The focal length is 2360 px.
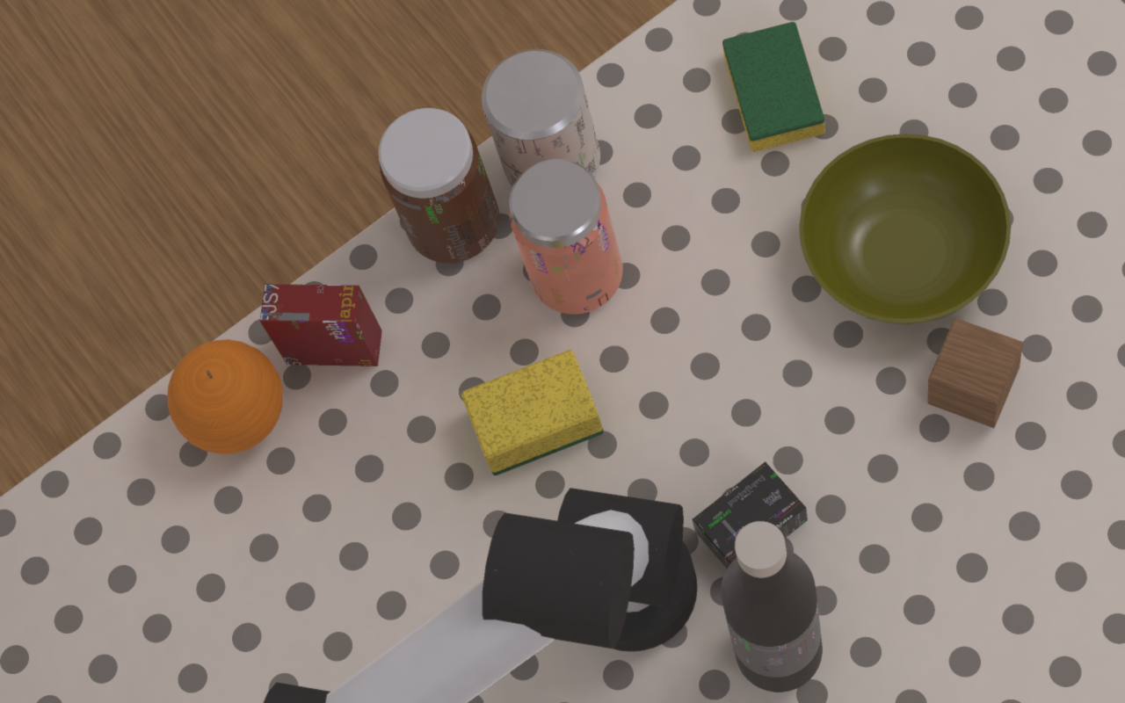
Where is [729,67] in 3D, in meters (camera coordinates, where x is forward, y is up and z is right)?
(1.777, 0.214, 0.126)

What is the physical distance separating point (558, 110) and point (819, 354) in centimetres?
25.7

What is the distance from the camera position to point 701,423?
169.5 cm

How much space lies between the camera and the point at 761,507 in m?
1.633

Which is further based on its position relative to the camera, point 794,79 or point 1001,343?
point 794,79

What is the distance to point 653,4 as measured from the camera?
287.2 centimetres

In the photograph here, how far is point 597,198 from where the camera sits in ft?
5.357

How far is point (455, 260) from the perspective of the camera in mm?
1761

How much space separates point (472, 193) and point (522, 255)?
0.191 ft

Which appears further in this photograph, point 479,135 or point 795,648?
point 479,135

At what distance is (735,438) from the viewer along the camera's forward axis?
1.687m

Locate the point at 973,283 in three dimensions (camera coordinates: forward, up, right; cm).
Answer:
(168.6, 4.9, 29.3)

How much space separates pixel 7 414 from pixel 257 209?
14.99 inches

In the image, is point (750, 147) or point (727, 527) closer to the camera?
point (727, 527)

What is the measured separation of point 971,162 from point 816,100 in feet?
0.426

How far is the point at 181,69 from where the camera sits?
9.597ft

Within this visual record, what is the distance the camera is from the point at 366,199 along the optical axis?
2820 millimetres
